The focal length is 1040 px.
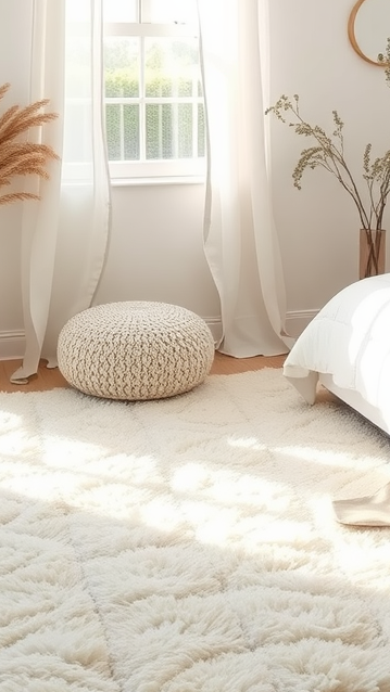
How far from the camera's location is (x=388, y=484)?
119 inches

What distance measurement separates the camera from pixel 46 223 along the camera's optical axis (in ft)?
14.1

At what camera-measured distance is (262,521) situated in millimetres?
2947

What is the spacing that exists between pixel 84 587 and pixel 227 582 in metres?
0.35

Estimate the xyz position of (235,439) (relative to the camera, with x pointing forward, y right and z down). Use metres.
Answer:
(3.59, 0.14, 0.32)

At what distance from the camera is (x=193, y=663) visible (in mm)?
2234

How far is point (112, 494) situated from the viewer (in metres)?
3.14

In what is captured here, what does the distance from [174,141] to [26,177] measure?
75cm

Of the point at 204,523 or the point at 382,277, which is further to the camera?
the point at 382,277

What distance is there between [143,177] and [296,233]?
767 mm

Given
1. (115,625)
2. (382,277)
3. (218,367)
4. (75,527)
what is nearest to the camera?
(115,625)

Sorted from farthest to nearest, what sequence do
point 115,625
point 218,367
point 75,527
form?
point 218,367 → point 75,527 → point 115,625

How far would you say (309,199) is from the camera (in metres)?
4.82

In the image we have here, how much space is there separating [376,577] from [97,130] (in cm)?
243

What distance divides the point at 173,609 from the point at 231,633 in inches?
6.6

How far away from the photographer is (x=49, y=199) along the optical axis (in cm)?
429

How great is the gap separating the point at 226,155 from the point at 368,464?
5.62 ft

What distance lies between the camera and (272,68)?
182 inches

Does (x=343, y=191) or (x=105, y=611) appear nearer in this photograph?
(x=105, y=611)

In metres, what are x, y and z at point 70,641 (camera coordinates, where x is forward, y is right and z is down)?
(2.31, -0.27, 0.64)

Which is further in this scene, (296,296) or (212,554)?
(296,296)

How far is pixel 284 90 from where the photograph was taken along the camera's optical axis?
4.67 meters

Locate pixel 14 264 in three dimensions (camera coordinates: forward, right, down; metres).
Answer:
(4.53, -0.79, -0.36)
